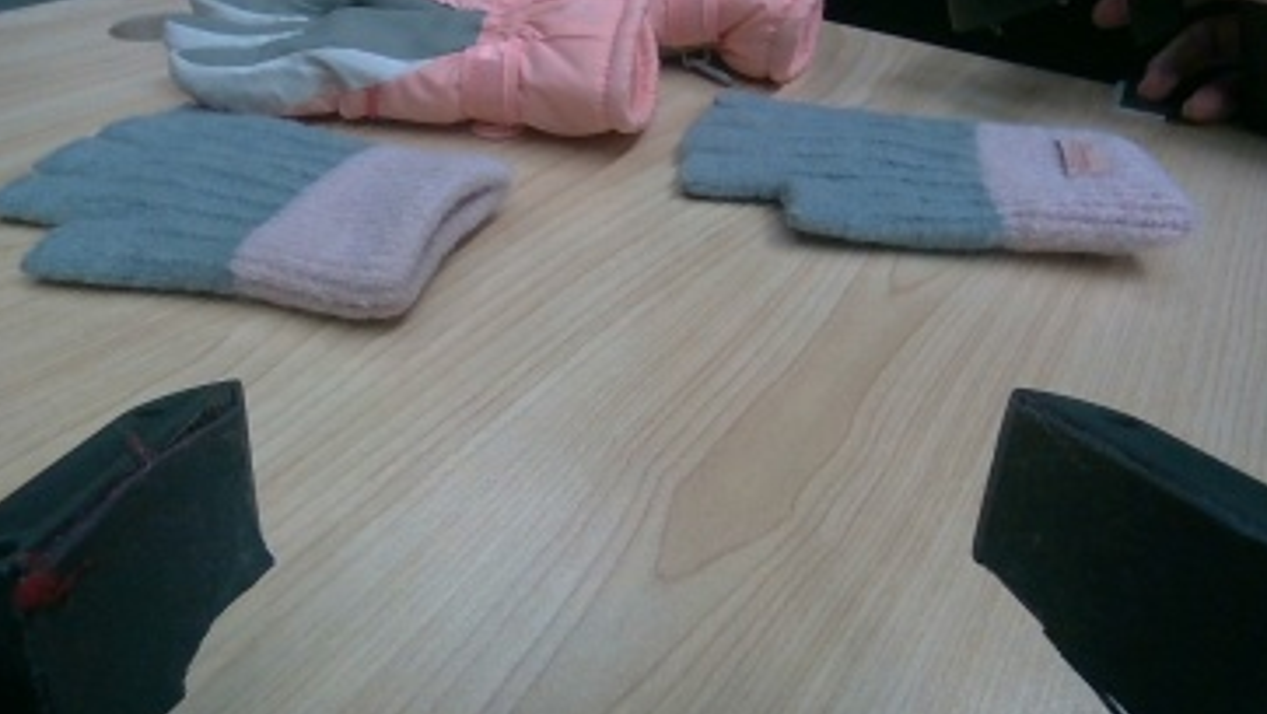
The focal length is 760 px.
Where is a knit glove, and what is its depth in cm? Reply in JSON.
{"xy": [498, 47], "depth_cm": 27.6}
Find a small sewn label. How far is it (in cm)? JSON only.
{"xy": [1083, 159], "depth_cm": 25.4}
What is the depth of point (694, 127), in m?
0.295
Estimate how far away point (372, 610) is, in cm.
14.2
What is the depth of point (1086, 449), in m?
0.074
